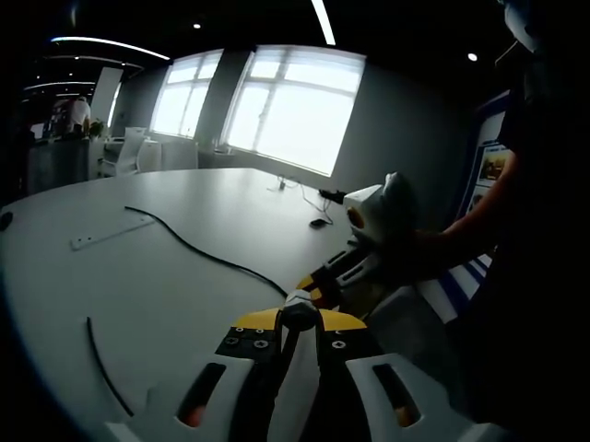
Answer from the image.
Q1. The gland near (300,310) — depth?
A1. around 0.3 feet

Q2. Determine whether the point at (154,313) is located at a distance greater than 0.4 feet from the camera. Write 1 for yes and 0 for no.
A2. 1

Q3. What's the distance between the point at (211,112) and the point at (154,313)?
A3. around 11.4 feet

Q4. From the camera's point of view, is the point at (335,320) or the point at (259,156) farther away?
A4. the point at (259,156)

Q5. Estimate depth: the point at (211,112).
A5. around 9.0 feet

